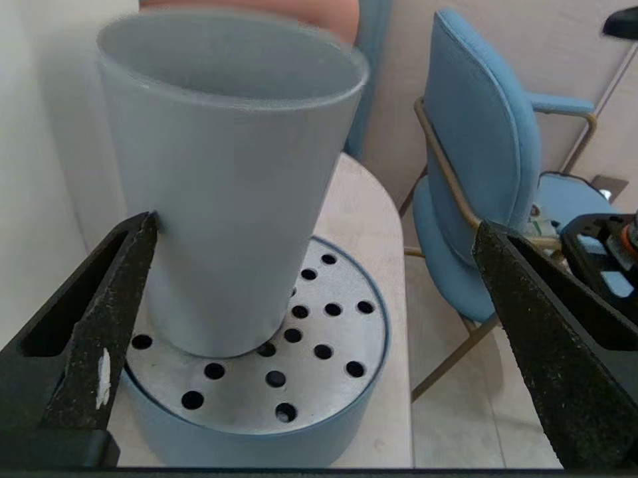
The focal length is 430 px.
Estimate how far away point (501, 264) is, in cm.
11.0
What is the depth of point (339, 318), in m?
0.192
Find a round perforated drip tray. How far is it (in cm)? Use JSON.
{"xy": [272, 390], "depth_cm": 16.2}
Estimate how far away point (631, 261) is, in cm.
40.2
